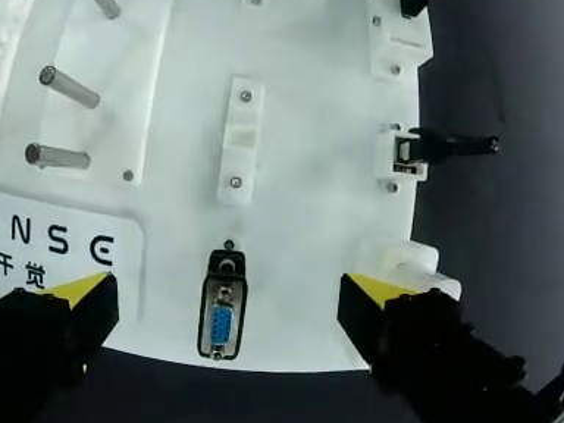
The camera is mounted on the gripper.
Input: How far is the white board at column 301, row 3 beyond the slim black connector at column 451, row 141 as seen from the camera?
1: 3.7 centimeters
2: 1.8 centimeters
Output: 1: 3.7 centimeters
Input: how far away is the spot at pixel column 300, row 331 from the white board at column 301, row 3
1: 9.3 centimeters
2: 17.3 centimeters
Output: 2: 17.3 centimeters
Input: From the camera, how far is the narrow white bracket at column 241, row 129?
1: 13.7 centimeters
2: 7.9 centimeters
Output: 1: 13.7 centimeters
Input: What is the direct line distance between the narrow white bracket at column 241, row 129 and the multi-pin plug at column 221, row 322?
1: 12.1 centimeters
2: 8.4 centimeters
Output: 2: 8.4 centimeters
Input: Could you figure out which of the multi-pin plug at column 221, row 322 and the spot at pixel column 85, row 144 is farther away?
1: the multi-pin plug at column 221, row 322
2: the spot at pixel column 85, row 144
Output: 2: the spot at pixel column 85, row 144
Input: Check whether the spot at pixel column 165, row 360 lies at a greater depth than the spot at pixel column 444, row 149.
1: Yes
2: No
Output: 1: Yes
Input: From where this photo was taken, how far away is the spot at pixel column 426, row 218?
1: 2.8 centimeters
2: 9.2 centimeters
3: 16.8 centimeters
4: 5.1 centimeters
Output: 3: 16.8 centimeters
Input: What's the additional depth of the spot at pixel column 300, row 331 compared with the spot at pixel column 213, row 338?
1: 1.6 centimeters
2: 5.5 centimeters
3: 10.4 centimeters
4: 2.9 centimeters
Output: 2: 5.5 centimeters
